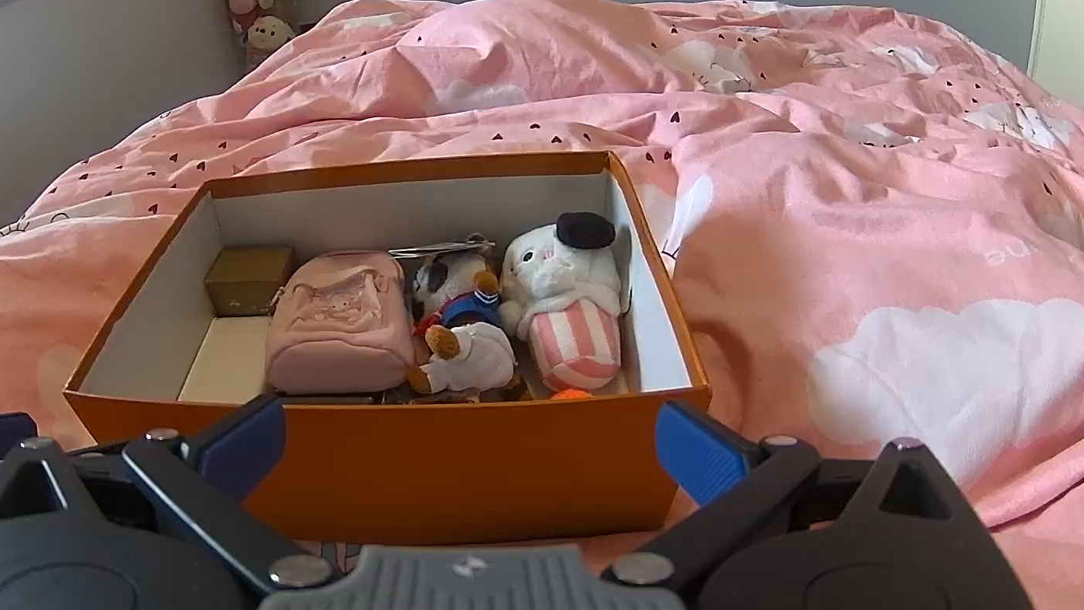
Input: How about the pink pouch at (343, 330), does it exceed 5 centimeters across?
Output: yes
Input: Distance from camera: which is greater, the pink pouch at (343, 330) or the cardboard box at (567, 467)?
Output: the pink pouch
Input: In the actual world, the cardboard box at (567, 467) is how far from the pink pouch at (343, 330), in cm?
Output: 16.6 centimeters
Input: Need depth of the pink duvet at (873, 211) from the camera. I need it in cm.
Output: 32.0 centimeters
